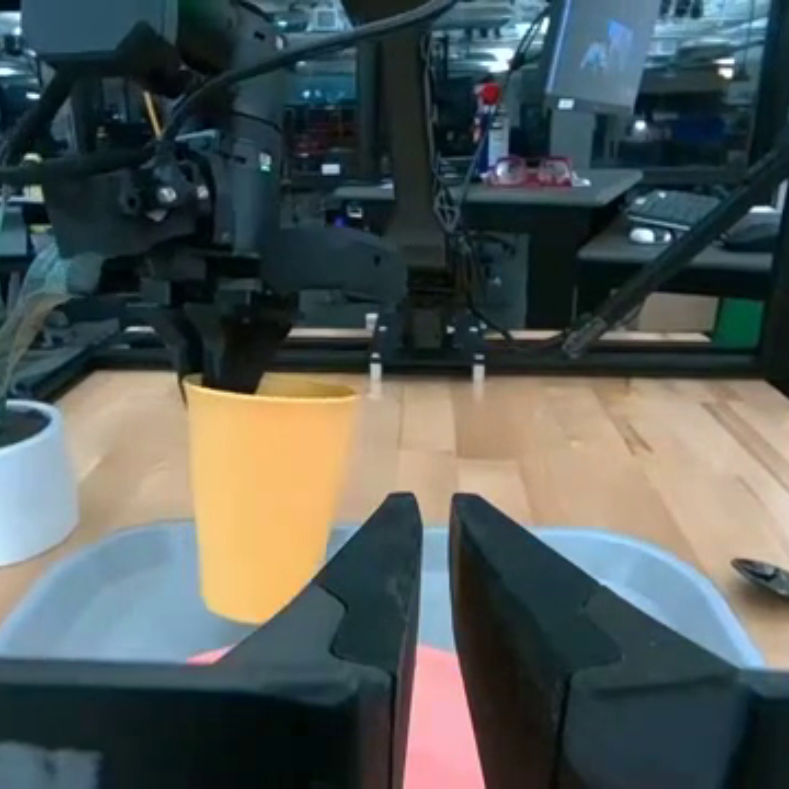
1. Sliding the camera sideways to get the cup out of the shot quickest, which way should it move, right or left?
right
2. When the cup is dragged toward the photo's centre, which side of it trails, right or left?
left
